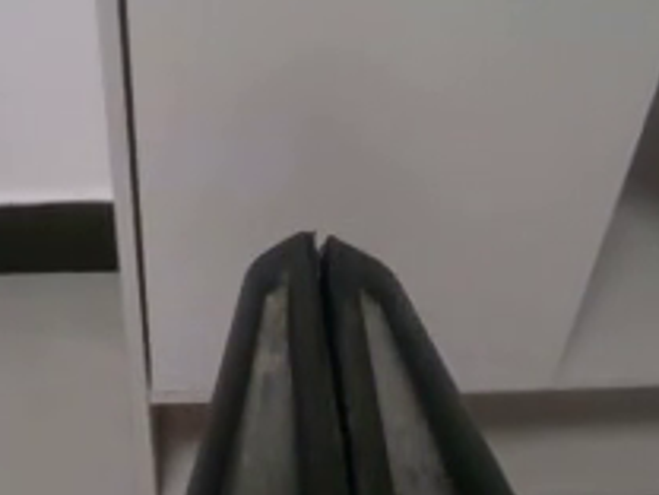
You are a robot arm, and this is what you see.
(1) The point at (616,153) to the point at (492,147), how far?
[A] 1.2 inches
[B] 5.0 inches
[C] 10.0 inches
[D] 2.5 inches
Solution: [D]
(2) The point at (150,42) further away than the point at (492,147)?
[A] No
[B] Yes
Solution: [A]
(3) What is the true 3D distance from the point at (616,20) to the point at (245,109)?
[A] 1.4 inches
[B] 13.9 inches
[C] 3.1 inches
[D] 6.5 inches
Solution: [D]
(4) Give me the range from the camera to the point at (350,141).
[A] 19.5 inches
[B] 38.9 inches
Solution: [A]
